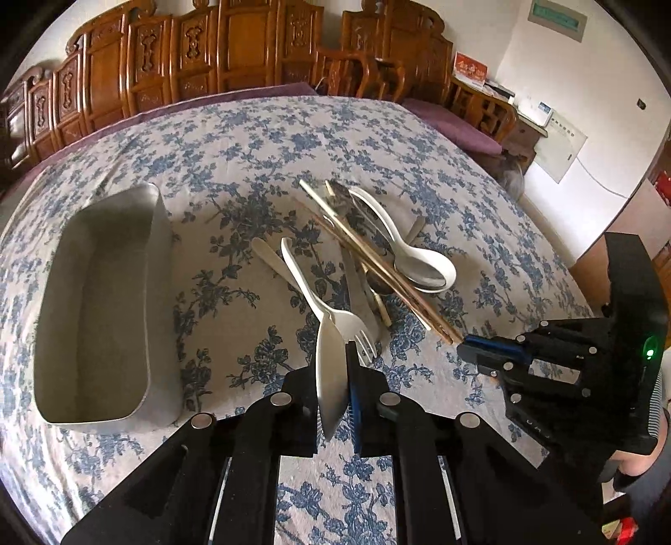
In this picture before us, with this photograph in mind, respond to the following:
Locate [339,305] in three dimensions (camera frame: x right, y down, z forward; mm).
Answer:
(4, 17, 209)

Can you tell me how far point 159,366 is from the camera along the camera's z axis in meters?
0.12

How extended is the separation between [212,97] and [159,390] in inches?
45.30

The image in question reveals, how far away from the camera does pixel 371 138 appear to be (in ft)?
1.33

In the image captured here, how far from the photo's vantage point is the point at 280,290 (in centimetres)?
20.8

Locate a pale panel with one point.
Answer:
[560, 146]

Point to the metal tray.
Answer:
[101, 293]

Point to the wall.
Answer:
[608, 83]

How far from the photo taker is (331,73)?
0.77 meters

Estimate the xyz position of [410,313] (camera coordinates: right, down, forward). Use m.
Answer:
(0.065, 0.024, 0.215)

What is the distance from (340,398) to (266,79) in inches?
50.90

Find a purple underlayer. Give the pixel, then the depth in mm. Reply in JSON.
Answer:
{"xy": [458, 126], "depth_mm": 876}

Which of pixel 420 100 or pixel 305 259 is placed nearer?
pixel 305 259

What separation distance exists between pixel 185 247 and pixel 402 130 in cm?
47.7

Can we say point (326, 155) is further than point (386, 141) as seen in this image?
No

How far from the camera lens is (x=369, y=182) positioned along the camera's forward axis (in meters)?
0.32

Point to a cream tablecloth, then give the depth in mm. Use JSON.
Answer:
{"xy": [377, 138], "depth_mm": 407}

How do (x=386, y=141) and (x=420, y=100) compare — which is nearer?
(x=386, y=141)

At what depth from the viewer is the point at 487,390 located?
0.18m

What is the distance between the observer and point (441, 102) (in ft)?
3.80

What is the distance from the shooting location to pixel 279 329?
18.9 centimetres

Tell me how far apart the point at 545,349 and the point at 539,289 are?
0.18 m
